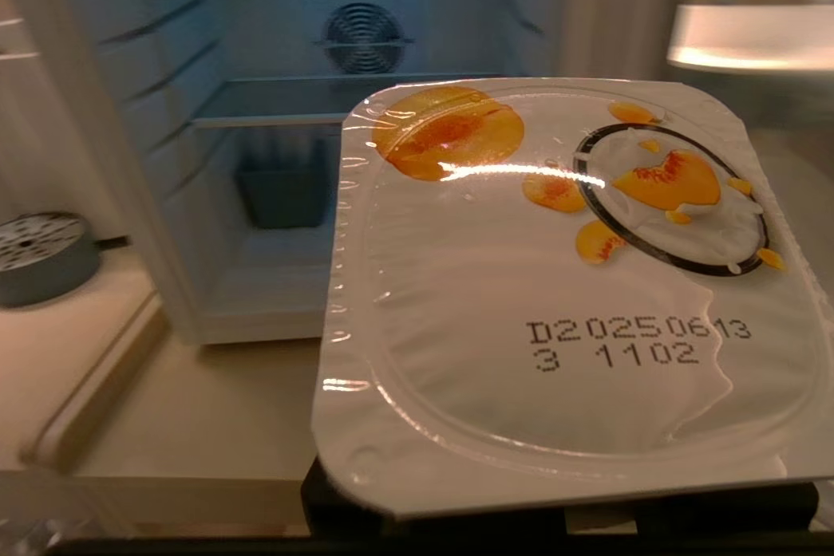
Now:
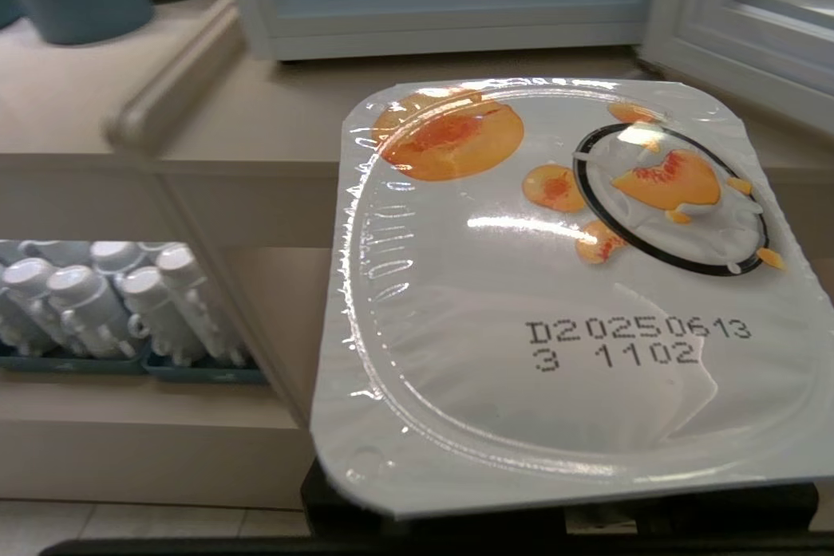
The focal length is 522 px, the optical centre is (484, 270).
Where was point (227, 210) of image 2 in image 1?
[143, 502]
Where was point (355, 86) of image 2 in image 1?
[276, 369]
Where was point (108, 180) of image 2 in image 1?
[25, 484]
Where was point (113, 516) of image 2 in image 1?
out of view
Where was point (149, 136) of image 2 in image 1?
[68, 451]
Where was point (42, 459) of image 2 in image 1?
out of view
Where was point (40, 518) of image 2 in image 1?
out of view
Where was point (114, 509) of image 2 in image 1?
out of view
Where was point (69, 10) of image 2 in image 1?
[15, 281]
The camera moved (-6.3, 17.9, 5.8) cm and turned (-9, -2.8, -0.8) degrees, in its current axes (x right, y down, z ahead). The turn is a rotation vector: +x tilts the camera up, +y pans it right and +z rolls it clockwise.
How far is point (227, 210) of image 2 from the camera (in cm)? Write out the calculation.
Match in image 1: (143, 502)
Lens distortion: small
With the camera's turn undone = (143, 502) rotated by (9, 2.8, 0.8) degrees = (192, 400)
Shift in y = 400 - 210 = 190 px
Pixels from centre = 400 - 270 = 130 px
Depth = (focal length · move down - pixels from centre · move ahead) / shift = (522 · 17.9 - 130 · 5.8) / 190 = (9343.8 - 754) / 190 = 8589.8 / 190 = 45.2 cm
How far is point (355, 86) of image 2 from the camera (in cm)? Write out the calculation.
Match in image 1: (276, 369)
Lens distortion: small
With the camera's turn undone = (276, 369) rotated by (9, 2.8, 0.8) degrees = (307, 282)
Shift in y = 282 - 86 = 196 px
Pixels from centre = 282 - 270 = 12 px
Depth = (focal length · move down - pixels from centre · move ahead) / shift = (522 · 17.9 - 12 · 5.8) / 196 = (9343.8 - 69.6) / 196 = 9274.2 / 196 = 47.3 cm
